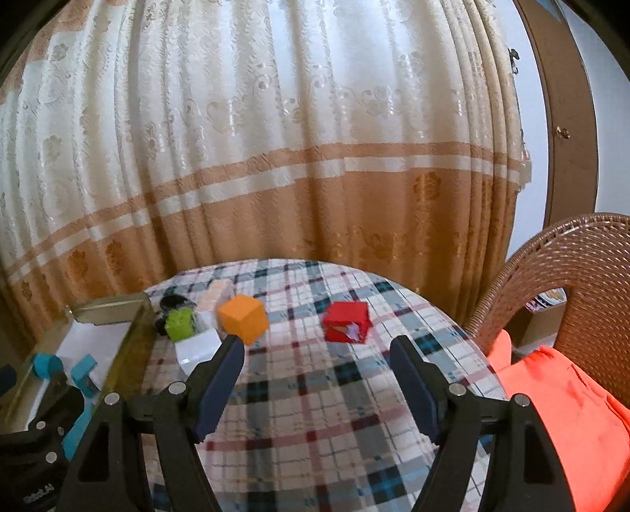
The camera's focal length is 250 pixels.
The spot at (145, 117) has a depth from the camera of 14 inches.
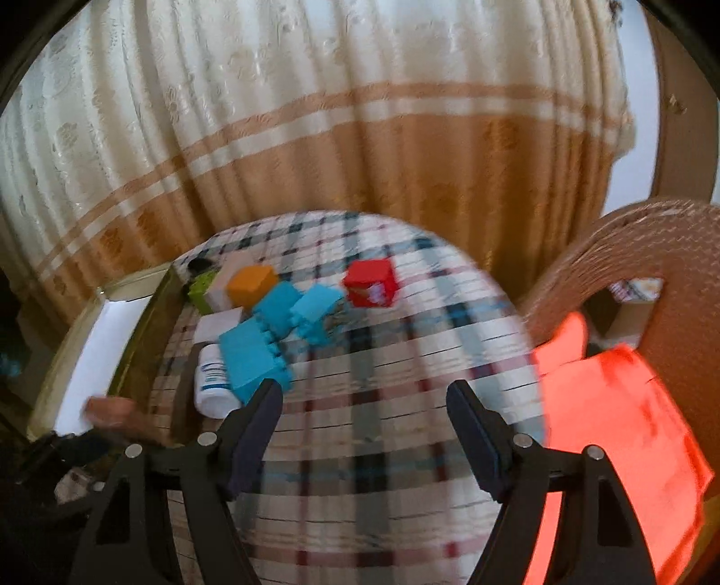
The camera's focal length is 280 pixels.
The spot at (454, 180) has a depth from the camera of 19 inches.
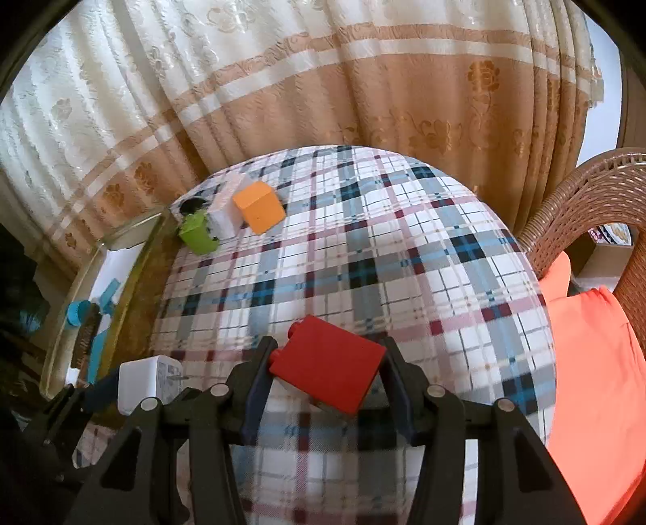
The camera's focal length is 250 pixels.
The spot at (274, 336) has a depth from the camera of 7 inches.
